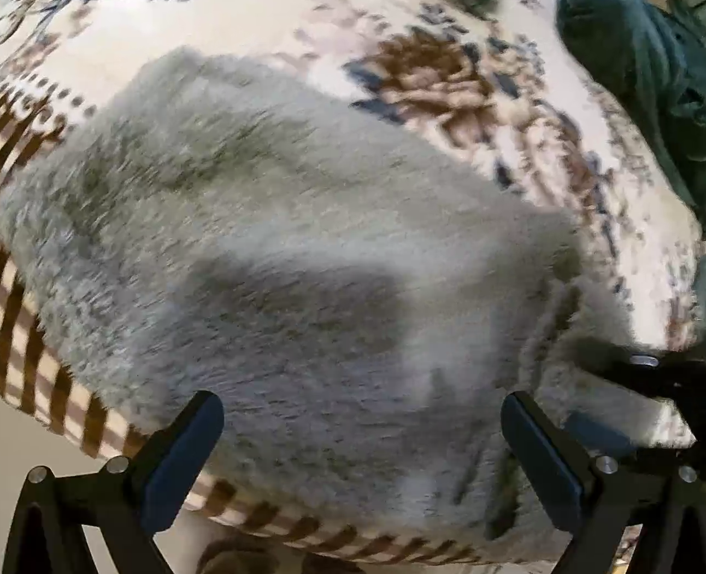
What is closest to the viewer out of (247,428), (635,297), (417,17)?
(247,428)

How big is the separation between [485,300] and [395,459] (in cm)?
12.0

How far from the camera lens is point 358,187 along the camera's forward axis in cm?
19.8

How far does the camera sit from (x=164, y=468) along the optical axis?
0.063m

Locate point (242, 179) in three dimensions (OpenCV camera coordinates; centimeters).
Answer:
(-6.1, -6.0, 17.1)

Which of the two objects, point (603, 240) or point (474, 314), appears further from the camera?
point (603, 240)

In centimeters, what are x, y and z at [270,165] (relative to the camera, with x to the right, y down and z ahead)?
(-4.7, -6.9, 17.8)

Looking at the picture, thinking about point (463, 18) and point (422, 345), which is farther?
point (463, 18)

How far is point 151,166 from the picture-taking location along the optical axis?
144 millimetres

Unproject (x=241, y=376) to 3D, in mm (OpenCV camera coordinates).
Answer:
(-57, 45, 159)

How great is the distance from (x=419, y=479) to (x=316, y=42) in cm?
34.1

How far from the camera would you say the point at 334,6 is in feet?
0.793

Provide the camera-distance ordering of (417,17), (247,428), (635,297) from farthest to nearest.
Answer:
1. (635,297)
2. (417,17)
3. (247,428)

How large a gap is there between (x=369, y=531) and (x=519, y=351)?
161 mm

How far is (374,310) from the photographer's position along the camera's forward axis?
7.54 inches

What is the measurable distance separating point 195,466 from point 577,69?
2.303 ft

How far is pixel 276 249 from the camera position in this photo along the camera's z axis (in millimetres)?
175

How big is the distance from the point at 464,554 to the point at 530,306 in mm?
220

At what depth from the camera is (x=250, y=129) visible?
173 millimetres

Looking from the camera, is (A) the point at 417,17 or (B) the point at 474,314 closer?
(B) the point at 474,314

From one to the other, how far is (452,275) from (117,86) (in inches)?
10.94

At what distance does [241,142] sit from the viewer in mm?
171

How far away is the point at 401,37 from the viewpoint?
26.2 cm
